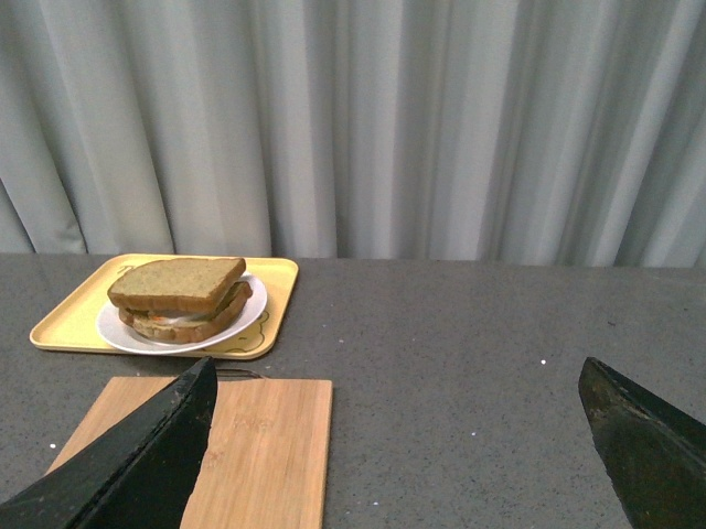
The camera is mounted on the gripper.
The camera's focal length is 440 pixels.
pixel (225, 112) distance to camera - 0.608 m
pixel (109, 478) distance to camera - 0.064 m
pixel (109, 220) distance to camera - 0.691 m
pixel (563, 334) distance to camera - 0.559 m
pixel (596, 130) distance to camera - 0.635 m
